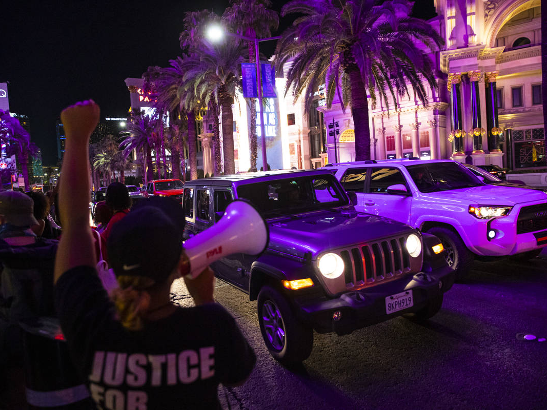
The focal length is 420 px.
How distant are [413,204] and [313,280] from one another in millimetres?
3581

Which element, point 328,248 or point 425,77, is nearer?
point 328,248

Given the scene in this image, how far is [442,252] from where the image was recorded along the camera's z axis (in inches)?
191

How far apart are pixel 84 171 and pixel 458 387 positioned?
3485 mm

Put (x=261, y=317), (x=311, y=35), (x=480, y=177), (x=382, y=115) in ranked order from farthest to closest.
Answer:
(x=382, y=115), (x=311, y=35), (x=480, y=177), (x=261, y=317)

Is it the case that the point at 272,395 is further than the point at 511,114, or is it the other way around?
the point at 511,114

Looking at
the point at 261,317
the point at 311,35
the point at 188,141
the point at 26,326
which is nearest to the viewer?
the point at 26,326

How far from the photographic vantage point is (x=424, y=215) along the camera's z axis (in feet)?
22.2

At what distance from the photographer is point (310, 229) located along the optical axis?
4548 mm

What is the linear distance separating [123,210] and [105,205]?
0.44 meters

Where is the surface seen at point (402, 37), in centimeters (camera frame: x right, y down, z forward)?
(505, -660, 1659)

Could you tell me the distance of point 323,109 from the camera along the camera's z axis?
139 feet

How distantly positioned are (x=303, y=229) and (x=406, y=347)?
5.33ft

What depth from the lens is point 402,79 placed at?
680 inches

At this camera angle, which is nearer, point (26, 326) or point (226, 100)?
point (26, 326)

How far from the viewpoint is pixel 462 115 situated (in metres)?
35.3

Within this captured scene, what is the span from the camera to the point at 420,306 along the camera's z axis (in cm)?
427

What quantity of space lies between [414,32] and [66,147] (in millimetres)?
18145

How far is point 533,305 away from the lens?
5318 millimetres

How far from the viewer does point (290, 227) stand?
187 inches

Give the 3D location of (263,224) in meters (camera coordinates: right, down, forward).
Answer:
(-0.04, 0.08, 1.81)

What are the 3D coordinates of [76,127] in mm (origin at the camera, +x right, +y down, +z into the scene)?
(-673, -264, 1419)

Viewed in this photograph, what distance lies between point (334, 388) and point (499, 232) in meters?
3.80
